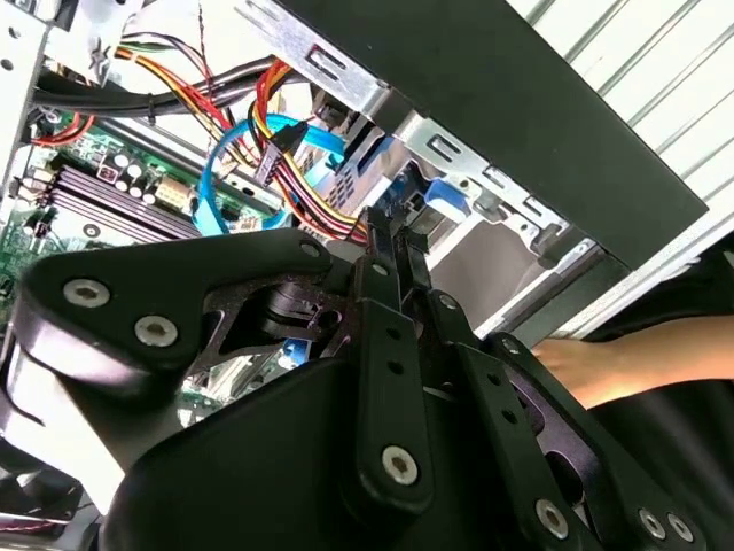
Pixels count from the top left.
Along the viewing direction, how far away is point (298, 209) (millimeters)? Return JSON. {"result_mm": 158}
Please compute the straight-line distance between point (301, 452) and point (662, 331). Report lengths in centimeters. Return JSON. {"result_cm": 59.2}
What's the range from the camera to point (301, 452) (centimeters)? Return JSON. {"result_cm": 6.6}
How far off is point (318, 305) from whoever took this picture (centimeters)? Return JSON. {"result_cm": 11.1}
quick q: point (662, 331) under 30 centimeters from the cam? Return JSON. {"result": false}
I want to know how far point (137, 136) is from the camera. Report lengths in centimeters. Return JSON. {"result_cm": 30.0}
